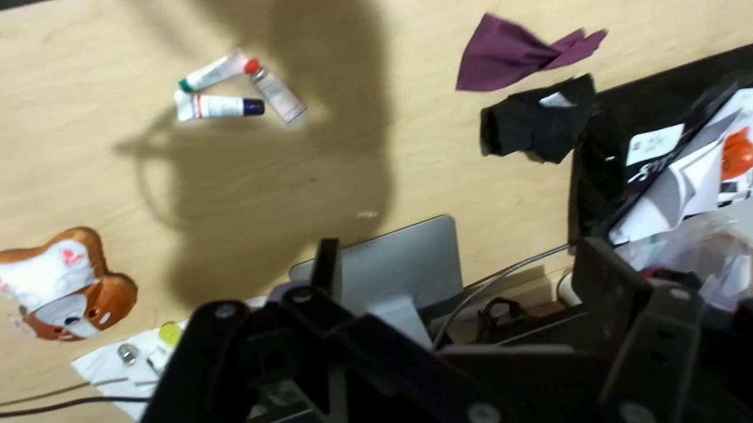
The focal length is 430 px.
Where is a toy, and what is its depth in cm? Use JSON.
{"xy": [68, 288], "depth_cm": 44.1}
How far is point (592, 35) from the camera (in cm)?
53.5
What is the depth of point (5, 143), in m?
0.41
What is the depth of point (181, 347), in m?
0.10
